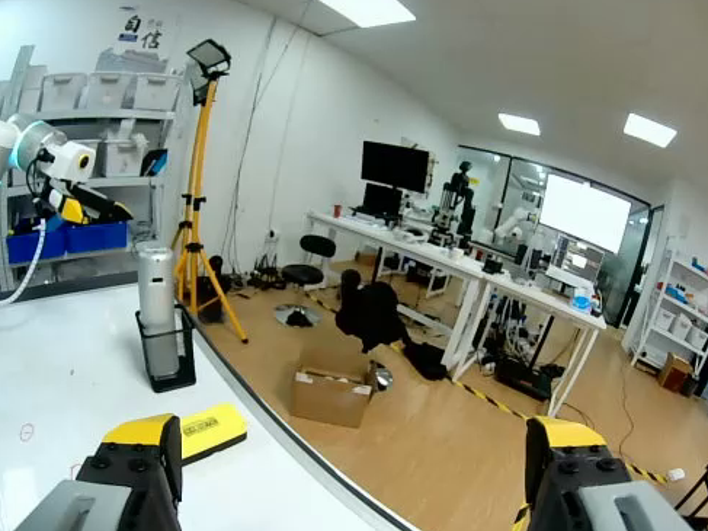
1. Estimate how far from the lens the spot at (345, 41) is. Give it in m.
2.72 meters
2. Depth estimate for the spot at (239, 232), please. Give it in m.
2.73 meters
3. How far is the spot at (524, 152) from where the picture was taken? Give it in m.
4.73 meters
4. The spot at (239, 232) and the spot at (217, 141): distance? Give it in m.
0.87 meters
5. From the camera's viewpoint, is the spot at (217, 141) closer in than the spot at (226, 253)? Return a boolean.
true
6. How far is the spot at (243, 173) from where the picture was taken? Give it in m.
2.58 meters
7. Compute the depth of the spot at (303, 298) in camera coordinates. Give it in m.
2.69 meters
